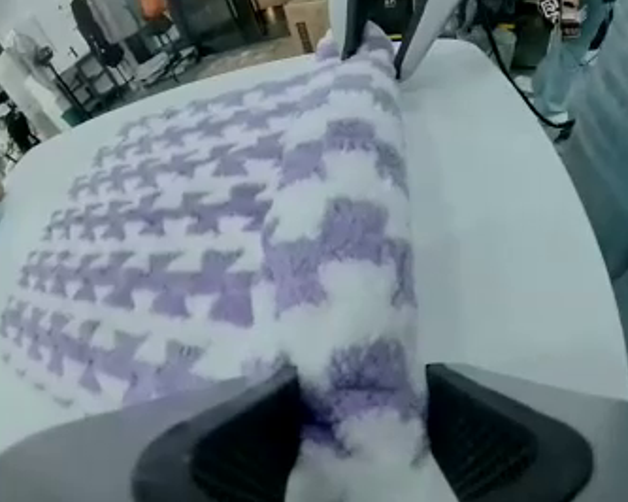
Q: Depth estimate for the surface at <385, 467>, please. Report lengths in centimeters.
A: About 8.7 cm
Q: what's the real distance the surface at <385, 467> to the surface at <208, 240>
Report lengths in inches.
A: About 5.5 in
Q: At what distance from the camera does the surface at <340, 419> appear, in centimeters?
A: About 9.1 cm
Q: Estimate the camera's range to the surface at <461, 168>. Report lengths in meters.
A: About 0.148 m
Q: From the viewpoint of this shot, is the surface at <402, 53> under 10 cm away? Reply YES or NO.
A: NO
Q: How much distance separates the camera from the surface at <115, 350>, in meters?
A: About 0.142 m
